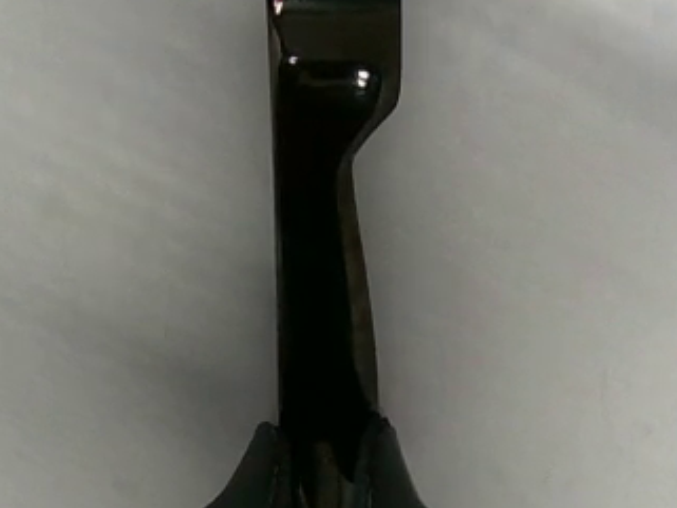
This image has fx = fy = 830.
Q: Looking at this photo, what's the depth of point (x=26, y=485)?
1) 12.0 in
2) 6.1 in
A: 2
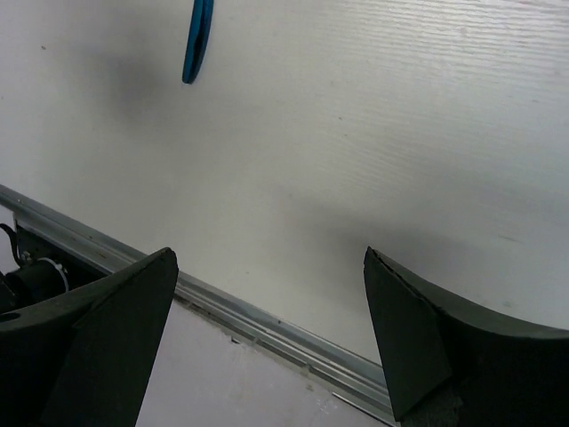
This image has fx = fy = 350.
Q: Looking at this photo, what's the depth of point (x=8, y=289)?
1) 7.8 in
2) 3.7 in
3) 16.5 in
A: 3
